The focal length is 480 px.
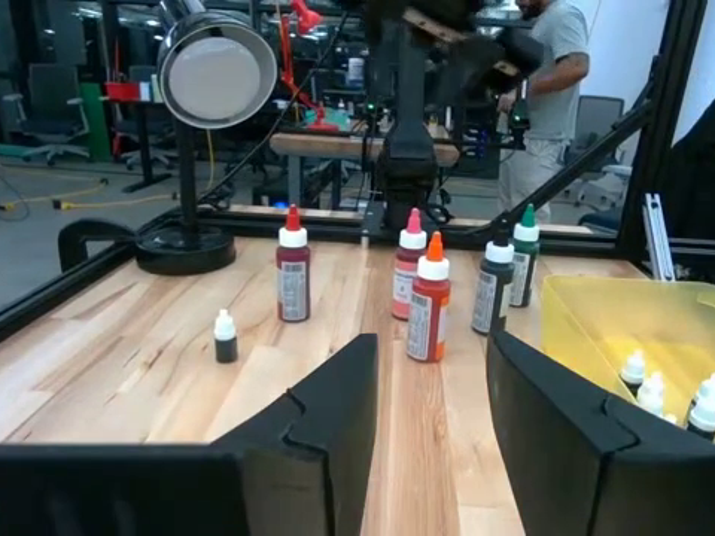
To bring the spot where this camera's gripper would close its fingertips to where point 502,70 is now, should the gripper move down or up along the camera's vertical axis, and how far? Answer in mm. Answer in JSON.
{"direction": "up", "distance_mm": 200}

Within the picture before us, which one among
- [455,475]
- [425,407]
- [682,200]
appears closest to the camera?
[455,475]

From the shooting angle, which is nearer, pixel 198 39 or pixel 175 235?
pixel 198 39

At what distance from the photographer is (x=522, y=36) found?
404 millimetres

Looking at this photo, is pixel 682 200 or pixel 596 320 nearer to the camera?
pixel 596 320

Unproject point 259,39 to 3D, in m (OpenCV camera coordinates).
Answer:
(-0.104, -0.247, 0.530)

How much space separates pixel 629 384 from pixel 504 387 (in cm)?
32.4

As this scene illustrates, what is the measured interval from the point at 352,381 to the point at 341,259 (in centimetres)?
61.2

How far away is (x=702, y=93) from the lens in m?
2.993

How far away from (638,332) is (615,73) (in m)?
3.636

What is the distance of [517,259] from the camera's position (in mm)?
538

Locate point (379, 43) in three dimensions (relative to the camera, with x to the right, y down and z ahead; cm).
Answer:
(1.9, -19.0, 40.9)

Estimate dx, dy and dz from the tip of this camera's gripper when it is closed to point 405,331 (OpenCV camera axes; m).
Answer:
(0.033, 0.046, 0.393)

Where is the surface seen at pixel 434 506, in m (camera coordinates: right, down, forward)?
(0.047, 0.146, 0.290)

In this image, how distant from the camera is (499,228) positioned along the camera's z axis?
26.38 inches

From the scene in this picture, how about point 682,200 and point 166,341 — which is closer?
point 166,341

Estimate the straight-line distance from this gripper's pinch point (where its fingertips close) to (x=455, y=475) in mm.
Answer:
242

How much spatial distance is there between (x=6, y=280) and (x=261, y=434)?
281.8 cm

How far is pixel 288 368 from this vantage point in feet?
1.410

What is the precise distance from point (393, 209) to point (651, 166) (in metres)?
0.406

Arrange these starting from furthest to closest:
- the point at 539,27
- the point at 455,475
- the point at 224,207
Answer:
the point at 539,27, the point at 224,207, the point at 455,475

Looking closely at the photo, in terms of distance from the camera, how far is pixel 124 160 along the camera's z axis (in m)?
4.138

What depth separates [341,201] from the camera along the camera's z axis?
229.9 cm

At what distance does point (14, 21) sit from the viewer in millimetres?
3682

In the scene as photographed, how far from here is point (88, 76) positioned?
3977 millimetres

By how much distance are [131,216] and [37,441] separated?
309.2 centimetres

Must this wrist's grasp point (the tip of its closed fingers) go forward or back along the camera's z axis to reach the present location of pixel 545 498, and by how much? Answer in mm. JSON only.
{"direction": "back", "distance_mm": 35}
